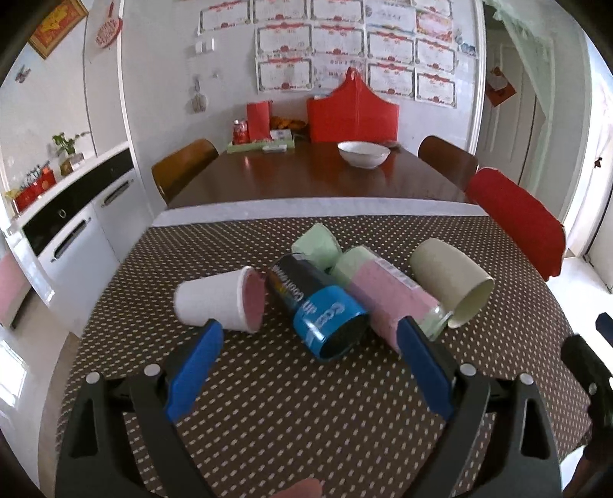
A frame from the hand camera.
depth of point (130,174):
107 centimetres
point (471,255) or point (354,272) in front:
point (354,272)
closer: point (480,224) or point (424,354):
point (424,354)
point (304,369) distance to camera:
23 centimetres
point (279,227) depth estimate:
42 centimetres
dist point (480,224) to point (424,354):
51 centimetres
point (130,174) ↔ point (304,369) distance:
151 centimetres
